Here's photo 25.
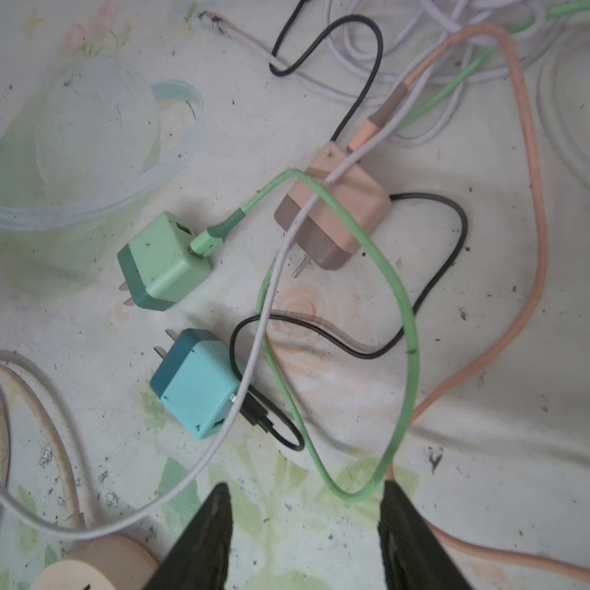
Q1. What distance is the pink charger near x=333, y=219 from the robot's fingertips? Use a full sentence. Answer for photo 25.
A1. The pink charger near x=333, y=219 sits 4.5 inches from the gripper's fingertips.

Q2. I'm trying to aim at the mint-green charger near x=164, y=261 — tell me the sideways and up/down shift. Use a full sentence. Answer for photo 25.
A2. To line the gripper up with the mint-green charger near x=164, y=261, it should move 3.2 inches left and 1.0 inches up.

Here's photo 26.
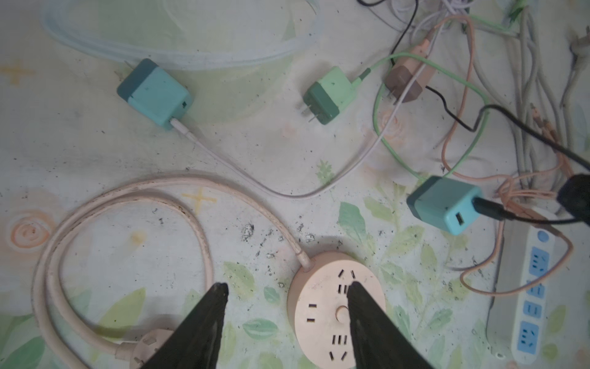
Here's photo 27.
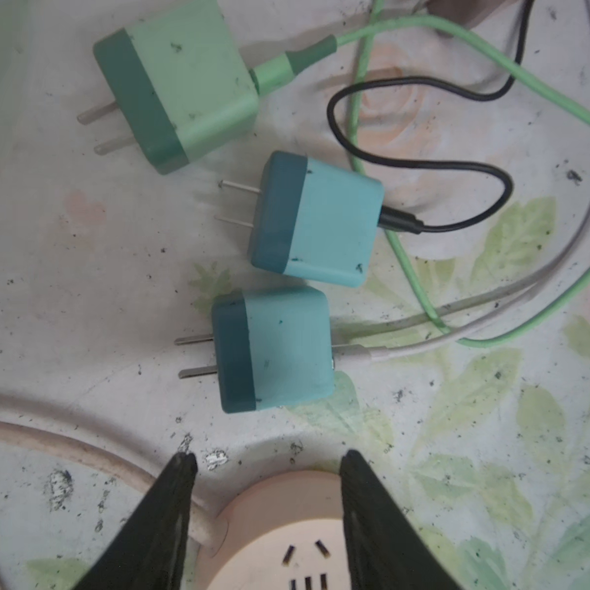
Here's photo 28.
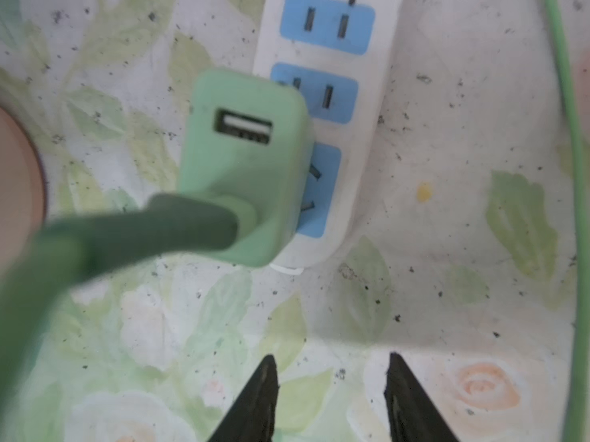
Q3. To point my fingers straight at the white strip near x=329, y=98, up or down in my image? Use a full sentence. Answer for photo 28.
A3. In the camera picture, the jaws need to travel toward the white strip near x=329, y=98 by going up.

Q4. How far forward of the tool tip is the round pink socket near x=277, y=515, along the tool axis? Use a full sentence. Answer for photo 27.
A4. The approach depth from the fingertips to the round pink socket near x=277, y=515 is about 0.8 inches.

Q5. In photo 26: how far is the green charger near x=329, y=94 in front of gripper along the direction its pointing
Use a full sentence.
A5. For the fingertips to be even with the green charger near x=329, y=94, the arm must advance 6.8 inches.

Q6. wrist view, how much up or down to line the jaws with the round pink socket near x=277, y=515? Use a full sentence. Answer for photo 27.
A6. For the arm to point straight at the round pink socket near x=277, y=515, its up/down shift in the gripper's own frame is 2.1 inches down.

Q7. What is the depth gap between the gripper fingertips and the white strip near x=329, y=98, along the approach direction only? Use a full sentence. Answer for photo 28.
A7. Only counting the approach direction, the white strip near x=329, y=98 is forward of the fingertip plane by 1.8 inches.

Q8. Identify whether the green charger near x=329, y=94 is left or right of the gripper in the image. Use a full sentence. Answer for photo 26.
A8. Measured against the claw, the green charger near x=329, y=94 lies right.

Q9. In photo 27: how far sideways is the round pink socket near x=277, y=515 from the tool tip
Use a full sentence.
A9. The left-right offset of the round pink socket near x=277, y=515 with respect to the end effector is 0.2 inches right.

